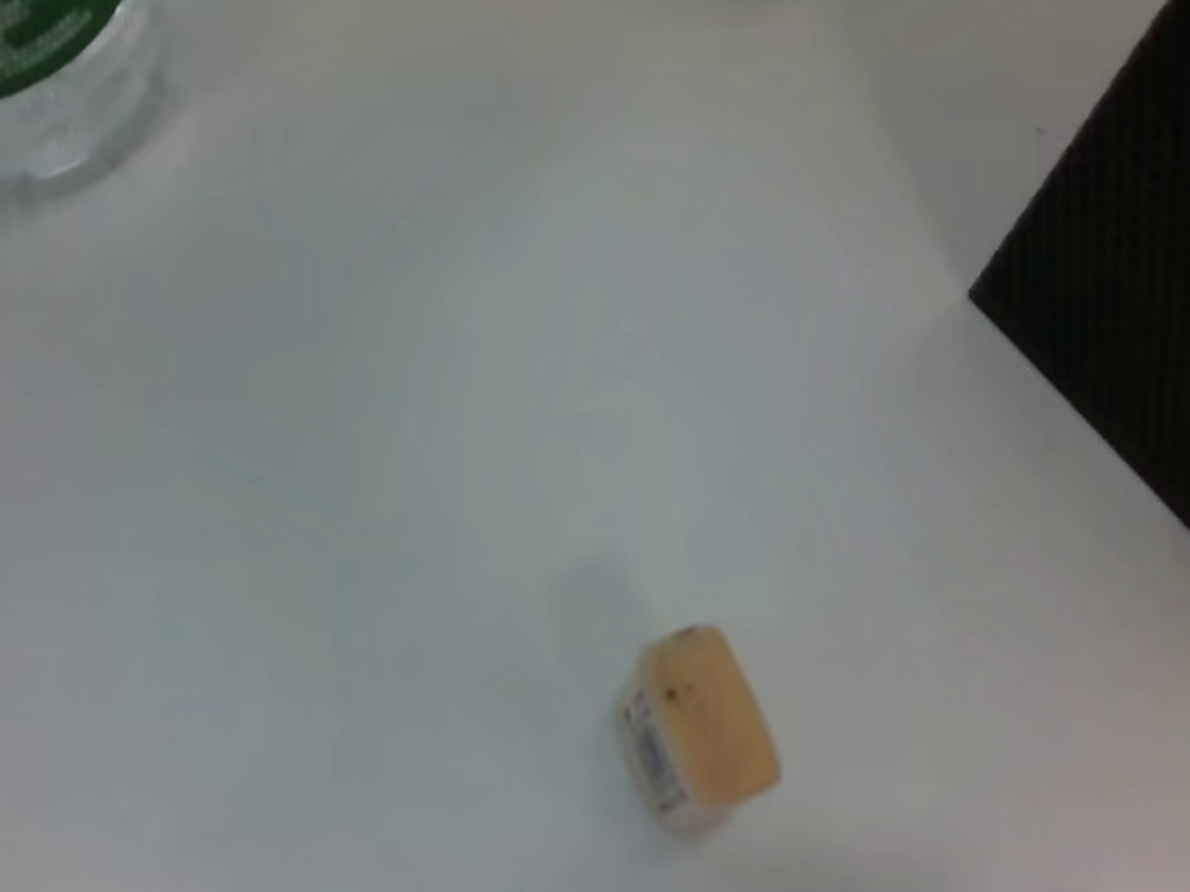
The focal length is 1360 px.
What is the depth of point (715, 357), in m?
0.223
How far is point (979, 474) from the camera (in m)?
0.217
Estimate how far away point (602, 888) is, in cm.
19.6
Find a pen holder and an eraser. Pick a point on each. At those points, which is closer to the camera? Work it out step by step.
Pen holder: pixel (1119, 296), depth ~ 19.6 cm
Eraser: pixel (702, 726), depth ~ 17.1 cm
Comparison: 17.1 < 19.6
Closer to the camera: eraser
